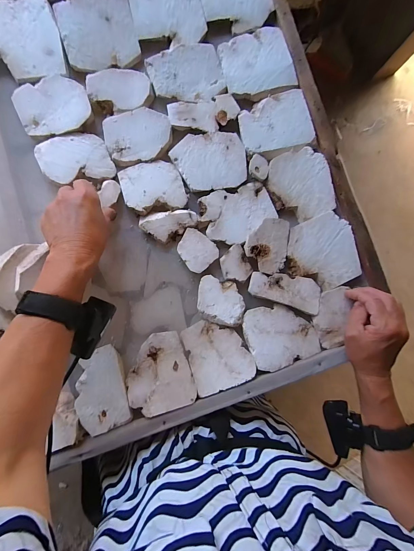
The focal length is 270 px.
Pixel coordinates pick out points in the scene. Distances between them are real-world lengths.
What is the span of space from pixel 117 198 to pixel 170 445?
0.358 metres

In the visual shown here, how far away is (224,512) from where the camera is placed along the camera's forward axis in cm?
20.8

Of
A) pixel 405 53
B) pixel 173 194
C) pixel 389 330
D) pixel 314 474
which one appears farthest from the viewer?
pixel 405 53

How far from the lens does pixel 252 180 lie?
421 mm

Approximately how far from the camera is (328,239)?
0.412 m

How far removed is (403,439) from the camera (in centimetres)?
33.4

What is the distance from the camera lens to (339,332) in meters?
0.393

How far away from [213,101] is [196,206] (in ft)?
0.558

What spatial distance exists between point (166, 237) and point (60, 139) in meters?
0.212

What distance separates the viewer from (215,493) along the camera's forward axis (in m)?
0.226

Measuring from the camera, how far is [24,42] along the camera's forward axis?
1.278ft

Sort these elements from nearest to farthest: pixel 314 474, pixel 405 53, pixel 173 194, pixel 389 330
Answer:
pixel 314 474 → pixel 389 330 → pixel 173 194 → pixel 405 53

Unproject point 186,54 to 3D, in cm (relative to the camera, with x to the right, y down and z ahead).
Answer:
(-3.2, -34.8, 41.9)

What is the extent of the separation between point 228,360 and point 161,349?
0.098m

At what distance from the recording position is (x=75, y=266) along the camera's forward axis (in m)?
0.288

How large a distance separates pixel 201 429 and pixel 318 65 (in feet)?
5.832

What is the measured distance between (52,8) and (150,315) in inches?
18.91

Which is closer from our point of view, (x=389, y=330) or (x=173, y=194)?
(x=389, y=330)

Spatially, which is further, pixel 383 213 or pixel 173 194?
pixel 383 213

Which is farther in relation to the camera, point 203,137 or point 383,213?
point 383,213

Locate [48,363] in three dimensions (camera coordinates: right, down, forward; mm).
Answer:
(-147, 81, 247)

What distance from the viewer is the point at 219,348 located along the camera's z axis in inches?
15.26

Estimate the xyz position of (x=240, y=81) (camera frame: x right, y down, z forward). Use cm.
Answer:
(5.3, -30.9, 42.5)
